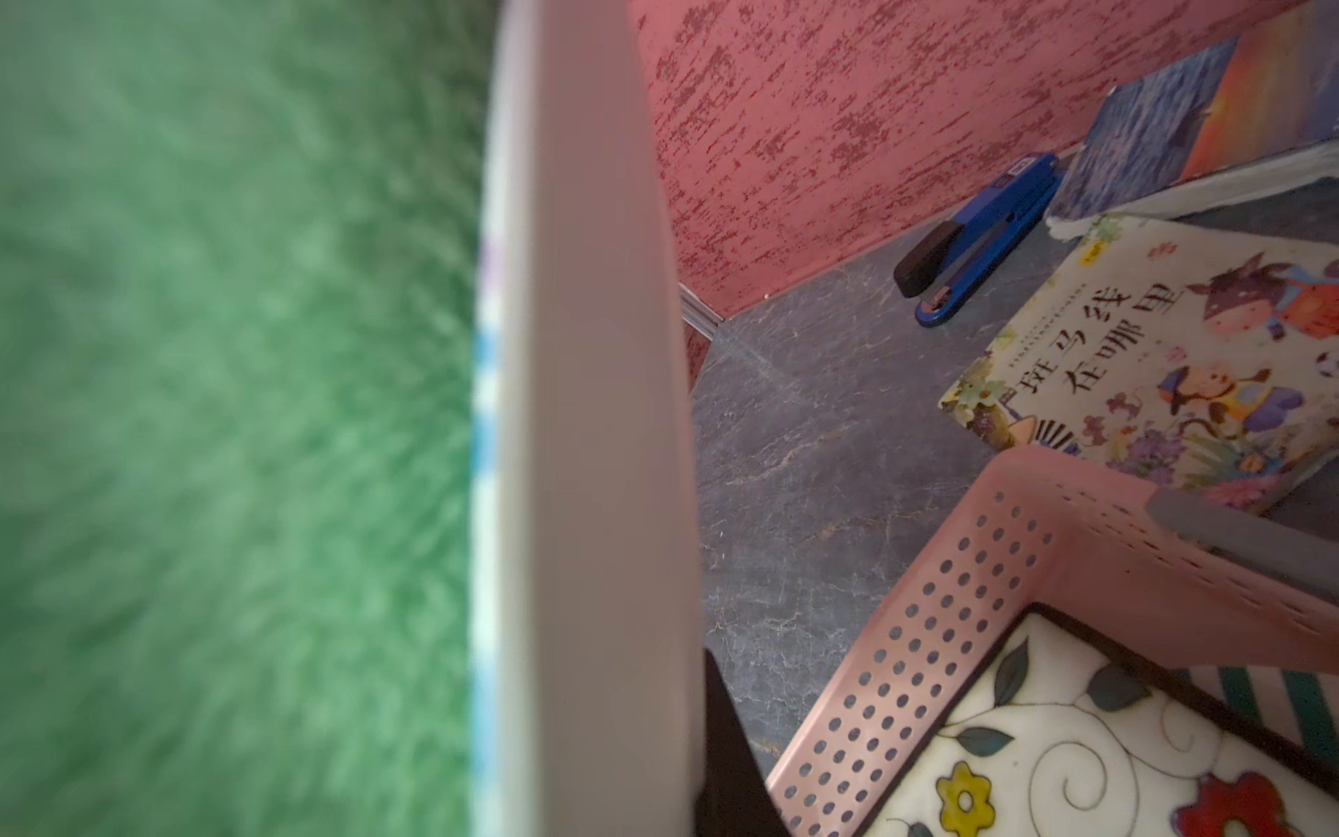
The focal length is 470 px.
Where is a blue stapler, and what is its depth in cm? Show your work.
Location: (969, 242)
Edge pixels: (958, 212), (1004, 256)
Size in pixels = sqrt((1004 - 958)**2 + (256 - 212)**2) = 64 px
Actual size ~ 5.7 cm
Depth = focal length * actual size / size in pixels = 470 * 5.7 / 64 = 41.9 cm
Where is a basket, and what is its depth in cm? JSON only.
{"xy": [1057, 533], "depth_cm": 26.7}
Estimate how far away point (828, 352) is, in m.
0.56
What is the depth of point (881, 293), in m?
0.53
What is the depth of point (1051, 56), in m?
0.39
